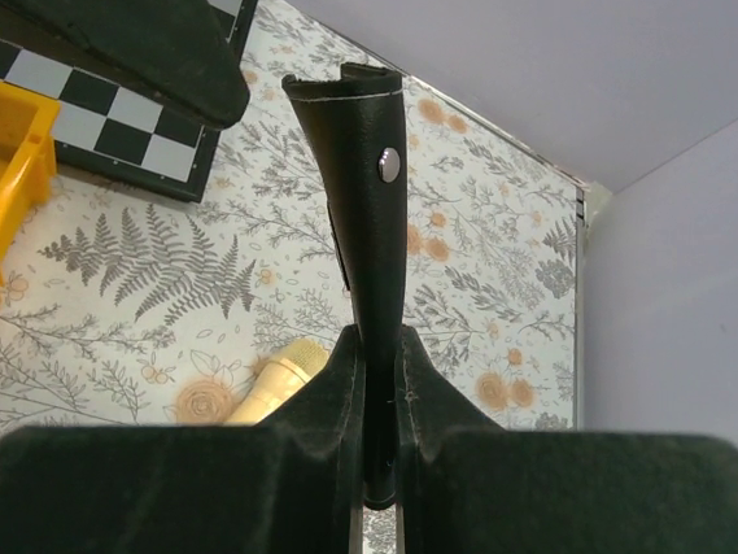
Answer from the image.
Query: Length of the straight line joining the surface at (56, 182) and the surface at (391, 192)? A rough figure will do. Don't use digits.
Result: Fifteen inches
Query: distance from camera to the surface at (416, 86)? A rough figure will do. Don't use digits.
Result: Twenty-six inches
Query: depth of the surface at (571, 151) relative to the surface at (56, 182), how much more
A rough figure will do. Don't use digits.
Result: Thirteen inches
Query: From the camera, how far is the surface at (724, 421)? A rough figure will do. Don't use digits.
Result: Eighteen inches
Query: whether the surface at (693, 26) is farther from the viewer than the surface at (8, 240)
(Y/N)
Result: Y
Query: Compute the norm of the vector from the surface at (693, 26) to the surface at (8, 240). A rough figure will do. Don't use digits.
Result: Twenty-seven inches
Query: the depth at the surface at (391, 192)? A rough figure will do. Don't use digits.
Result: Four inches
